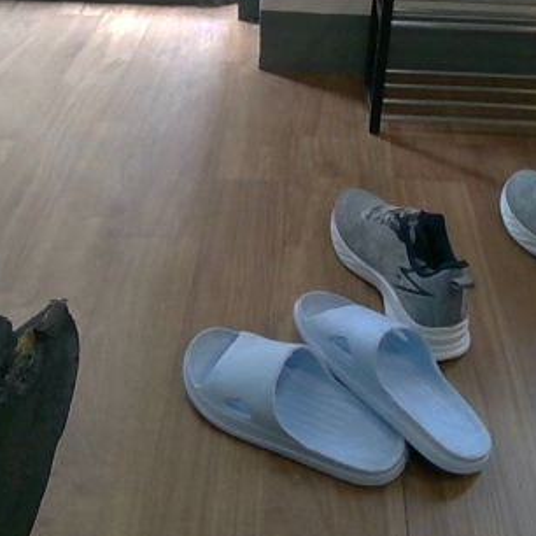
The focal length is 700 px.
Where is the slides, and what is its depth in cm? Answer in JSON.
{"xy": [387, 375], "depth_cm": 66.8}
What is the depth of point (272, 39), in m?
1.29
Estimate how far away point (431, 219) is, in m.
0.78
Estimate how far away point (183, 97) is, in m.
1.24
